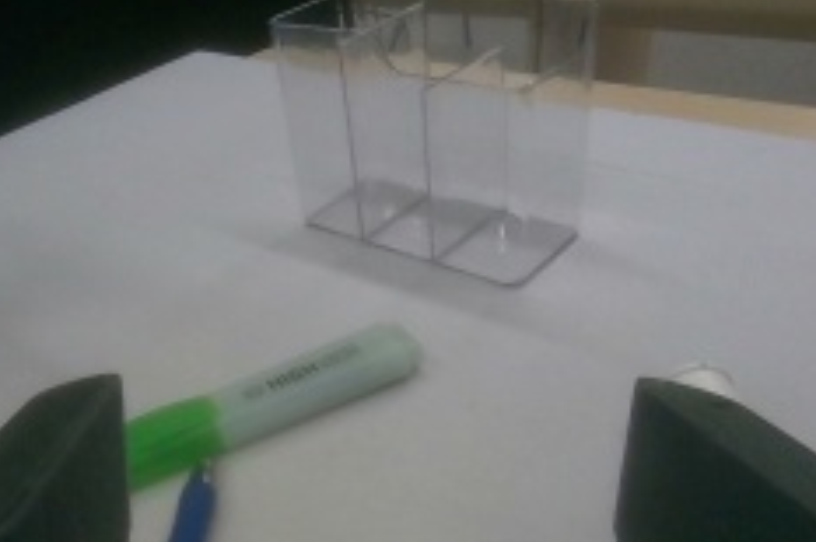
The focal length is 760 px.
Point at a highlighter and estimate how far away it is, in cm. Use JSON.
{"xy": [281, 400], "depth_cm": 27.1}
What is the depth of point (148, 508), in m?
0.25
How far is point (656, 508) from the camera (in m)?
0.09
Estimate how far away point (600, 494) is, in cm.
23.3
